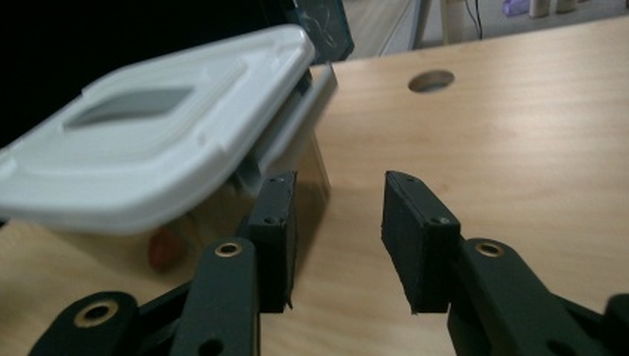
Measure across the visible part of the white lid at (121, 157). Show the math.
Actual span ≈ 18.5 cm
Opposite edges: (19, 219), (310, 44)
Apparent span = √((310 - 19)² + (219 - 44)²) = 340 px
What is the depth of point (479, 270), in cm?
6.3
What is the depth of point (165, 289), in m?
0.267
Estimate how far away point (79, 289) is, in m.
0.307
